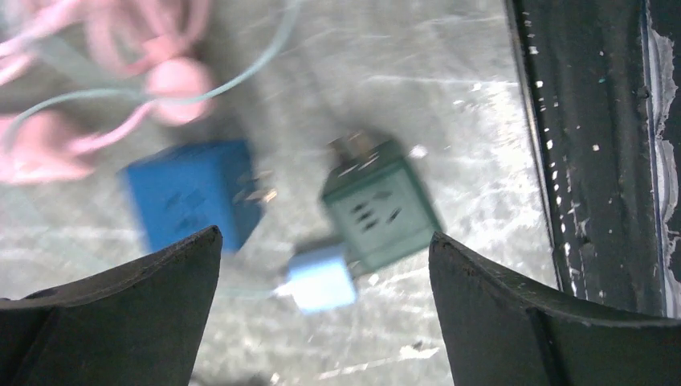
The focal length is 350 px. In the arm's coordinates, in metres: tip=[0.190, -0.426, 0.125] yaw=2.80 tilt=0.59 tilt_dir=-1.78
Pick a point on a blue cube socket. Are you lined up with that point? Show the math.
Blue cube socket: pixel (192, 182)
Spot straight below the gripper: (336, 200)
Gap right in the picture ~ -0.080 m
Gap up in the picture ~ 0.010 m
Picture right, in the arm's axes = (cos(yaw), sin(yaw)) = (cos(2.80), sin(2.80)) = (-0.942, 0.335)
Picture up, in the arm's axes = (-sin(yaw), cos(yaw)) = (-0.335, -0.942)
Move = gap right * picture right + gap up * picture up = -0.080 * (-0.942, 0.335) + 0.010 * (-0.335, -0.942) = (0.072, -0.036) m
Target = tip + move = (0.190, -0.426) + (0.072, -0.036) = (0.262, -0.462) m
Distance to move = sqrt(0.072**2 + (-0.036)**2) = 0.080 m
Lined up (within 0.02 m)? 0.080 >= 0.02, so no
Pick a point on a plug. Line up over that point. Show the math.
Plug: pixel (374, 197)
Spot straight below the gripper: (336, 200)
Gap right in the picture ~ 0.021 m
Gap up in the picture ~ 0.002 m
Picture right, in the arm's axes = (cos(yaw), sin(yaw)) = (cos(2.80), sin(2.80)) = (-0.942, 0.335)
Picture up, in the arm's axes = (-sin(yaw), cos(yaw)) = (-0.335, -0.942)
Move = gap right * picture right + gap up * picture up = 0.021 * (-0.942, 0.335) + 0.002 * (-0.335, -0.942) = (-0.020, 0.005) m
Target = tip + move = (0.190, -0.426) + (-0.020, 0.005) = (0.170, -0.421) m
Distance to move = sqrt((-0.020)**2 + 0.005**2) = 0.021 m
Lined up before the move (within 0.02 m)? 0.021 >= 0.02, so no
